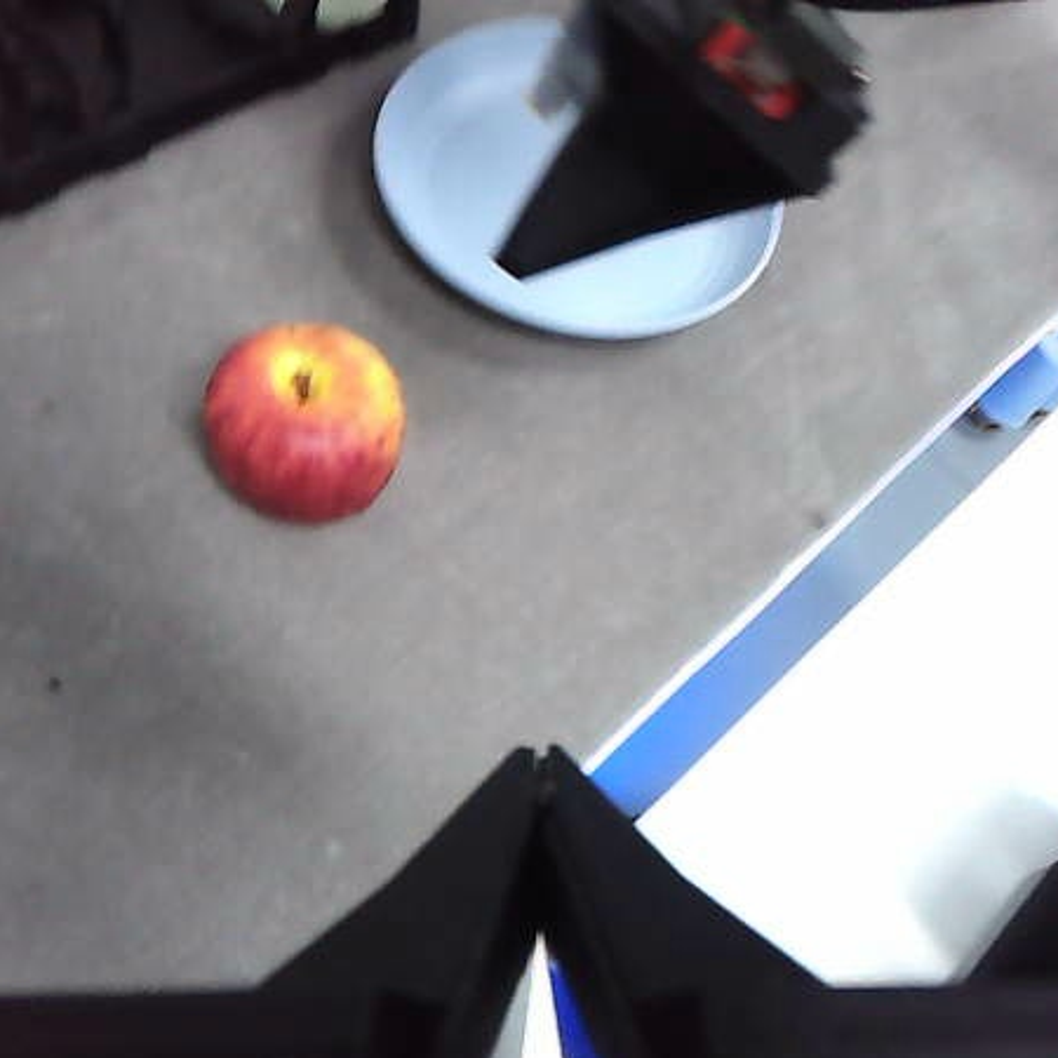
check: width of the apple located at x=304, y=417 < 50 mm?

No

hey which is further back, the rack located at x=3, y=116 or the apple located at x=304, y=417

The rack

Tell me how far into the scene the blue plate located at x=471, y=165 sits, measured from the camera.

52.2 cm

